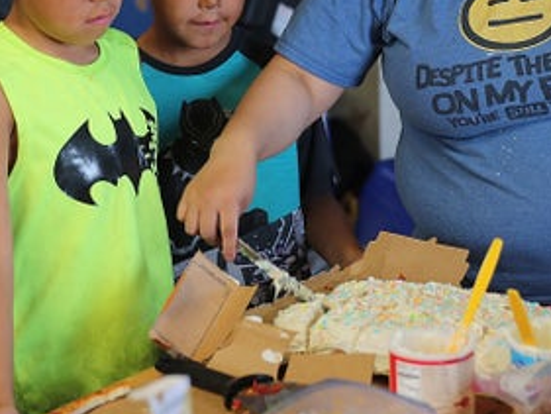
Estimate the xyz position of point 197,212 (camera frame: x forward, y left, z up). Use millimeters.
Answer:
(1799, 99, -7)

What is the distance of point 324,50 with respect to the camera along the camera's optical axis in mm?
2094

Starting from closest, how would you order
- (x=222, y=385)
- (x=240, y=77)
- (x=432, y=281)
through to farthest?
(x=222, y=385), (x=432, y=281), (x=240, y=77)

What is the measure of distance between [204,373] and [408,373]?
10.1 inches

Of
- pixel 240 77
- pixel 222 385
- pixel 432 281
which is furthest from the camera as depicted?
pixel 240 77

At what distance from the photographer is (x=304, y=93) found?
6.86ft

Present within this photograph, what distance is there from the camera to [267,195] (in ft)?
7.46

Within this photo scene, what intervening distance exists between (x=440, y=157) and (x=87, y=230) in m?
0.53

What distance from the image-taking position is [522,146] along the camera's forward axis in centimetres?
198

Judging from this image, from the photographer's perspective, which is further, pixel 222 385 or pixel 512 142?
pixel 512 142

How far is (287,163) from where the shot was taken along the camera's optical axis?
7.55ft

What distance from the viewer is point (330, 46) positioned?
2094mm

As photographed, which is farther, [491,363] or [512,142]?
[512,142]

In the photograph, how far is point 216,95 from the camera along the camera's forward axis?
7.46 ft

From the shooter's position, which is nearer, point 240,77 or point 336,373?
point 336,373

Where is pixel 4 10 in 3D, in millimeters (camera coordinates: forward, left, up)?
(3938, 754, 546)

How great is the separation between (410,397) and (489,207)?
1.89 feet

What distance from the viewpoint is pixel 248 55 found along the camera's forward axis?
234 centimetres

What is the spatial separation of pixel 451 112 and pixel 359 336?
0.43 metres

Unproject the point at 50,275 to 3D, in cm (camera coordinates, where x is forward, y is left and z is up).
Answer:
(189, 30, -9)

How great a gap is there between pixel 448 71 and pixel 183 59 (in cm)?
48

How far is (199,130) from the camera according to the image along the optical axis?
87.3 inches

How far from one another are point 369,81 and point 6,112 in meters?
2.91
